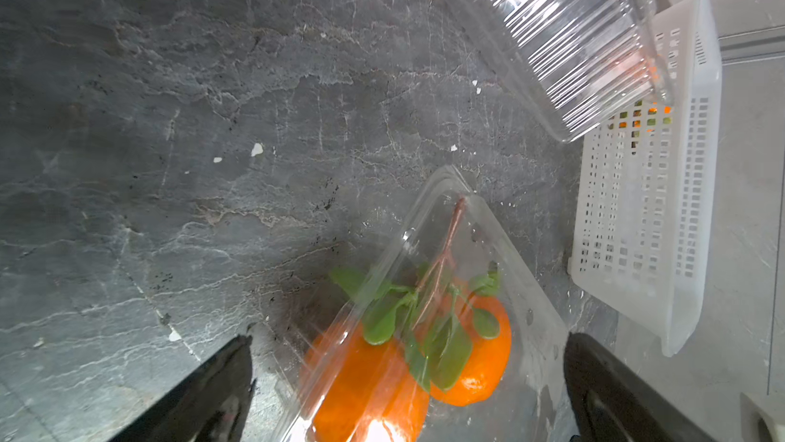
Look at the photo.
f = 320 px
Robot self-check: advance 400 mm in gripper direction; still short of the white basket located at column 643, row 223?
No.

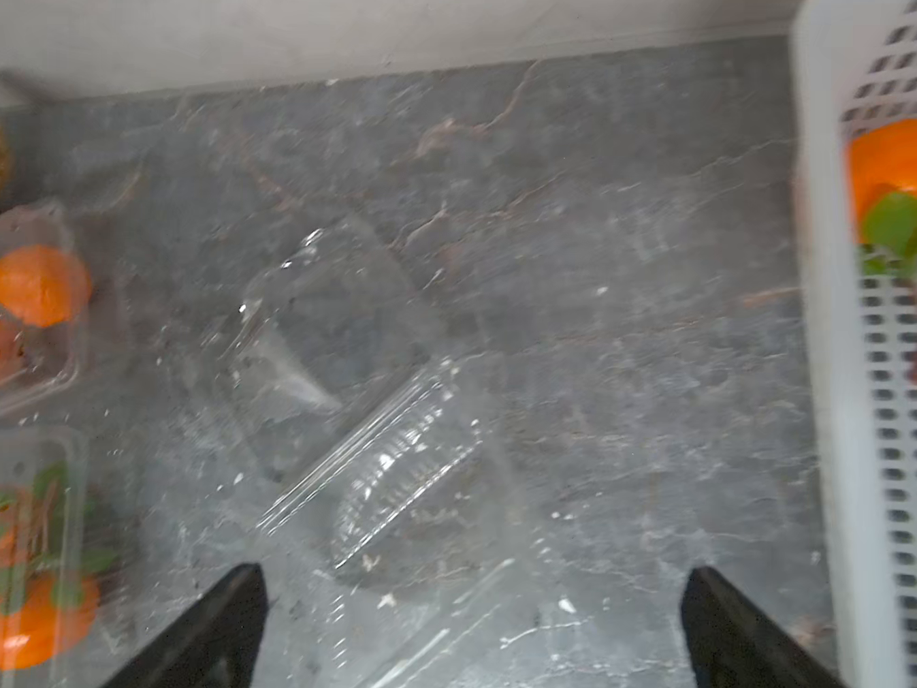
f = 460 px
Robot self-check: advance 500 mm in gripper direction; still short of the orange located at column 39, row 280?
No.

